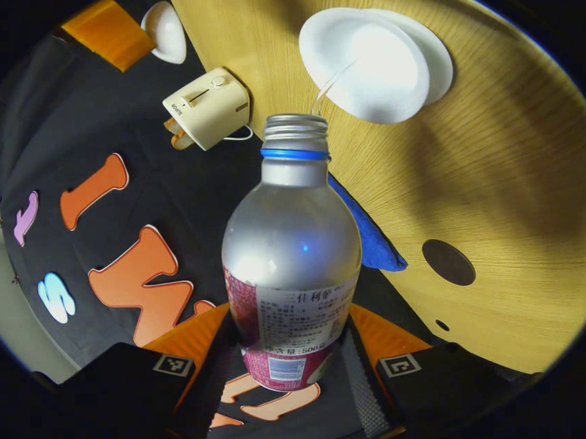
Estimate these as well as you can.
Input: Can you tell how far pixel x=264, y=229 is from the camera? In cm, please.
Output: 7.7
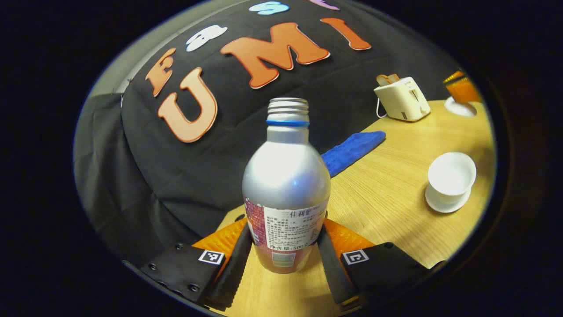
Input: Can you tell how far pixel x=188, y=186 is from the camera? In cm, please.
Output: 53.5
